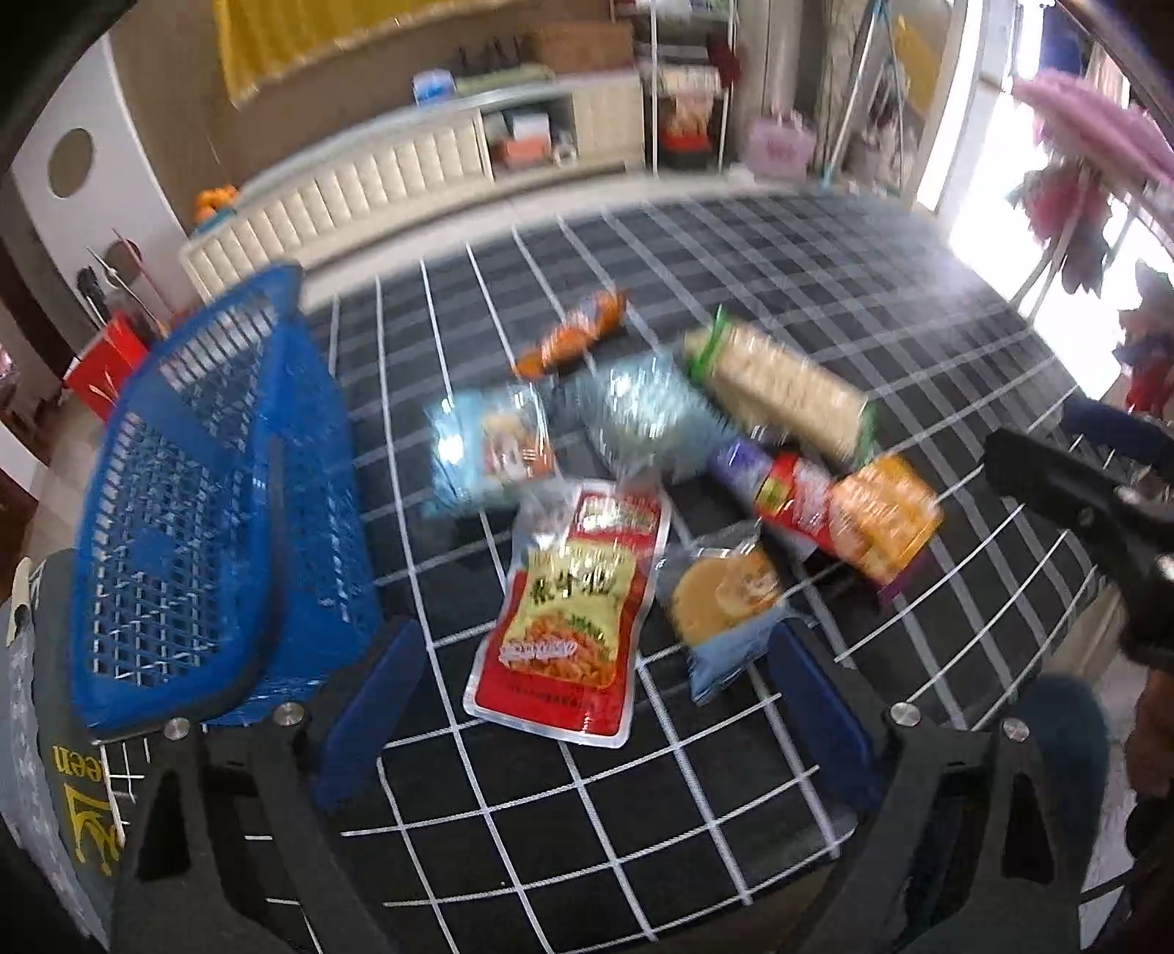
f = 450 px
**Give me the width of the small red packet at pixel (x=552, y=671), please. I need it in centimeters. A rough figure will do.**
6 cm

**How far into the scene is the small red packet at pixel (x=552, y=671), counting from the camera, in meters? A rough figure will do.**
0.17 m

